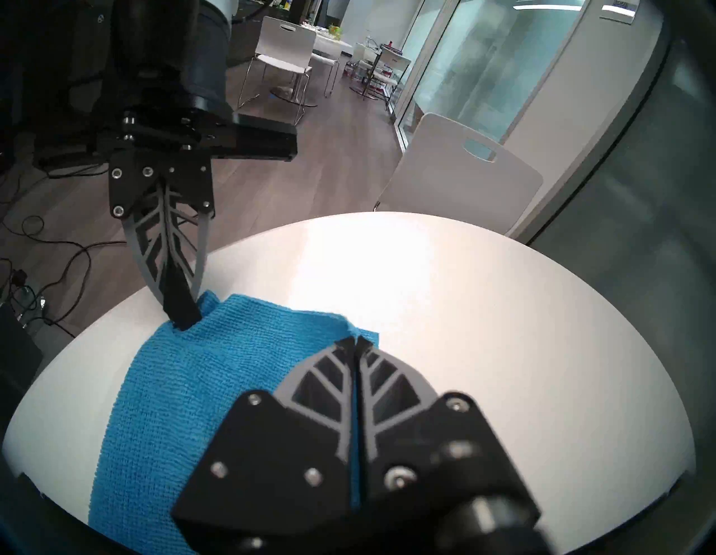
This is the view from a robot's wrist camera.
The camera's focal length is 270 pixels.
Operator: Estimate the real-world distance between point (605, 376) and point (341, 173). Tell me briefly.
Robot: 2.09 m or so.
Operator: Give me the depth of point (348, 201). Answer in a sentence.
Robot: That's 1.86 m.
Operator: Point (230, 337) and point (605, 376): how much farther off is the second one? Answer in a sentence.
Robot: Point (605, 376) is 0.12 m farther back.
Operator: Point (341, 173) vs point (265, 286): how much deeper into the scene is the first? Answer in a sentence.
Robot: The gap is 1.92 m.
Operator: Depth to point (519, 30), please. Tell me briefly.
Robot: Depth: 1.43 m.
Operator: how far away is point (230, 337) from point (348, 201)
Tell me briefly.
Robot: roughly 1.78 m
